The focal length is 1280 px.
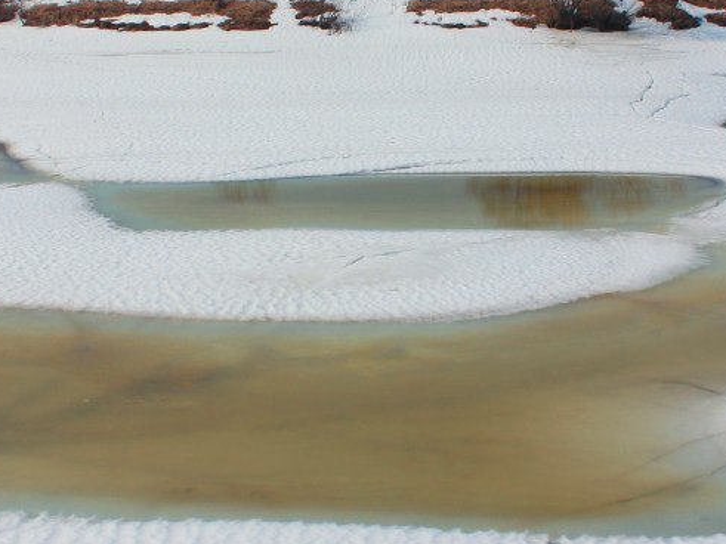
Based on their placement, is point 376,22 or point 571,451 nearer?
point 571,451

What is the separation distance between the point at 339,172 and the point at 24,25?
67.3 feet

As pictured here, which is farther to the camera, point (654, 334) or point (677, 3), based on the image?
point (677, 3)

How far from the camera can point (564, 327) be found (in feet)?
37.4

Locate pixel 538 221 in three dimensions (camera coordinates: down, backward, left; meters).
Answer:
(-0.63, -15.71, -2.15)

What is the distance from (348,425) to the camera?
920cm

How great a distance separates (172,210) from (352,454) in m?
8.16

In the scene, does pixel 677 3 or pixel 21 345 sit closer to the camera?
pixel 21 345

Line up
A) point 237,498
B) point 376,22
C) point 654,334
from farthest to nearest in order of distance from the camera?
point 376,22
point 654,334
point 237,498

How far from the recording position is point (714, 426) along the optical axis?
9.14m

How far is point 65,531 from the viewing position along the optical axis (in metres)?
7.46

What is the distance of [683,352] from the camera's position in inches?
422

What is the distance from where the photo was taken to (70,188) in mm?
17339

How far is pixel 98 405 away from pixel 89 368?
0.85 metres

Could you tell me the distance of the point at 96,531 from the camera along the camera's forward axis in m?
7.47

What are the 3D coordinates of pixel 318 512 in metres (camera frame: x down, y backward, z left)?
(1.45, -7.79, 0.27)

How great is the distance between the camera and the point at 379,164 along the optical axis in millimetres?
19173

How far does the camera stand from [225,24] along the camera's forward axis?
34.3 metres

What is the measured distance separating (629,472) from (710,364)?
233 cm

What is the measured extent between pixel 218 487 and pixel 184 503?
1.04ft

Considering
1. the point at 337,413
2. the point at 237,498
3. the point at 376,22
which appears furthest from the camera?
the point at 376,22

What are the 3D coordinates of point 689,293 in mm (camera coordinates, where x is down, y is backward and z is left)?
(203, -12400, -3139)

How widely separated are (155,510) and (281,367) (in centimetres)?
273
